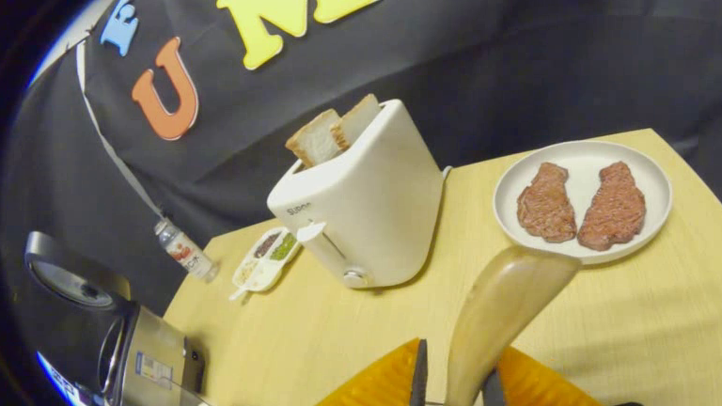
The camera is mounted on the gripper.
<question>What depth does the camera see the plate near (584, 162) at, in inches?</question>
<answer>11.9 in.</answer>
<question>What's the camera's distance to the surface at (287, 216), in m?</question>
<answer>Estimated at 0.304 m.</answer>
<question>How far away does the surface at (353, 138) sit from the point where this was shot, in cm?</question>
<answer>Roughly 32.7 cm.</answer>
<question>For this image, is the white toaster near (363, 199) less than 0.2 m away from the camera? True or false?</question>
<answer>false</answer>
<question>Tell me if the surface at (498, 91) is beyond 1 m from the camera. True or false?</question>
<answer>false</answer>
